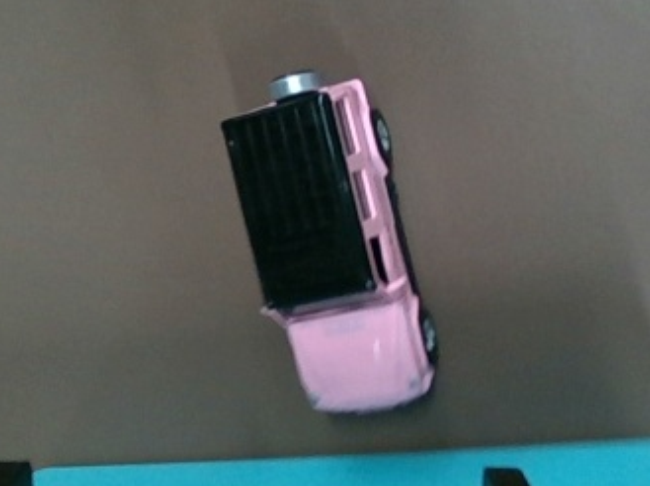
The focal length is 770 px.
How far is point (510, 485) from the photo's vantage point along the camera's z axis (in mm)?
140

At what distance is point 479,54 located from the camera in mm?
281

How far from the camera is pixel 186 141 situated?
31.7 centimetres

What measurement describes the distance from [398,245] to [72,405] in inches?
6.87

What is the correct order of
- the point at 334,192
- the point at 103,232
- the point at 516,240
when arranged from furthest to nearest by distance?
1. the point at 103,232
2. the point at 516,240
3. the point at 334,192

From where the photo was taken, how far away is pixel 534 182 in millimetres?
282

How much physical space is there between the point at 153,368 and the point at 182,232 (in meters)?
0.062

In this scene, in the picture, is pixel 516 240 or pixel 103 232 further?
pixel 103 232

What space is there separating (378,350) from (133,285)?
12.0 cm

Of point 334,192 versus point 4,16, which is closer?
point 334,192

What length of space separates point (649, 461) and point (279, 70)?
19.3 centimetres

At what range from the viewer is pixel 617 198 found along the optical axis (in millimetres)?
275

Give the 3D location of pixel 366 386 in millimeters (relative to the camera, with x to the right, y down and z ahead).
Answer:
(15, 51, 278)

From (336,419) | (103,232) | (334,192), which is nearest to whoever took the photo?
(334,192)

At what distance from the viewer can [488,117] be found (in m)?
0.283

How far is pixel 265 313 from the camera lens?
1.042ft

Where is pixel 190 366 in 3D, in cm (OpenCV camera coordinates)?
(-5.8, 5.3, 33.1)

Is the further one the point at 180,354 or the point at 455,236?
the point at 180,354

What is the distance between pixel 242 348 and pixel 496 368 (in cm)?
10.4

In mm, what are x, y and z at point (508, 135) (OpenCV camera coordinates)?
(68, -40, 282)

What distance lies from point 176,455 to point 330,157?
161 millimetres

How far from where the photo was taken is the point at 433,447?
0.995ft

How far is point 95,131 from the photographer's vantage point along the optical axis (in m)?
0.328
